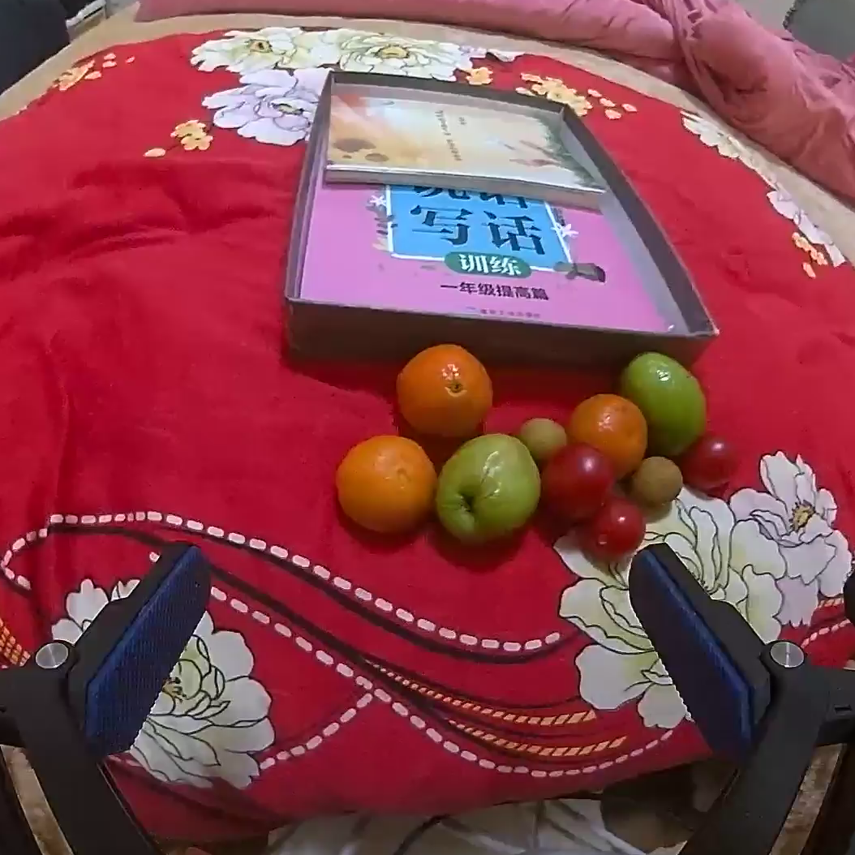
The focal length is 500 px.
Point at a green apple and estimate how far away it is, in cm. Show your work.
Location: (486, 493)
Edge pixels: (437, 513), (535, 464)
Apparent size = √((535 − 437)² + (513 − 464)²) = 110 px
Real size ≈ 4.3 cm
Distance from the camera = focal length × real size ÷ apparent size = 500 × 4.3 ÷ 110 = 19.5 cm
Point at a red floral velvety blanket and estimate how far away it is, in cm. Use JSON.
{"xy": [67, 387], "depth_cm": 19.5}
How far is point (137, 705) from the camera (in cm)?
6.7
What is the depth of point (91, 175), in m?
0.27
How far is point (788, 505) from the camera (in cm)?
22.0
